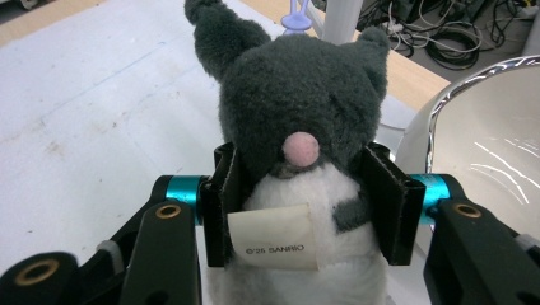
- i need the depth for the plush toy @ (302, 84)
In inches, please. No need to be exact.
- 3 inches
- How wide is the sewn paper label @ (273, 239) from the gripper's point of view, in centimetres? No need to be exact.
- 2 centimetres
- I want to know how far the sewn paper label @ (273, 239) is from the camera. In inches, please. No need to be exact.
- 3 inches
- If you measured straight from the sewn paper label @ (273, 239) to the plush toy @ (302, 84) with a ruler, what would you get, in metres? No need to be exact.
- 0.04 metres
